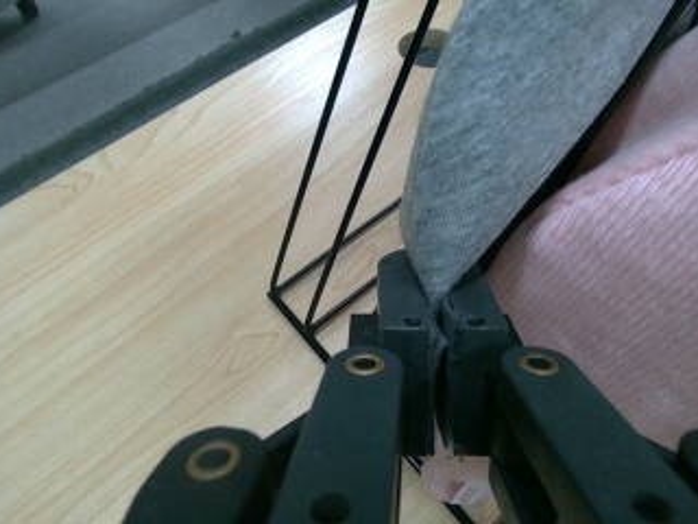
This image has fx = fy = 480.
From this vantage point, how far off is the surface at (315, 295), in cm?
About 23.5 cm from the camera.
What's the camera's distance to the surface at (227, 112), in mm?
Its depth is about 339 mm.
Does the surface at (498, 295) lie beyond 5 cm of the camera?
yes
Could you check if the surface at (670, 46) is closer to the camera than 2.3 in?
no
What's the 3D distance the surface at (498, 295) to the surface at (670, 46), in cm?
It comes to 7.2 cm.
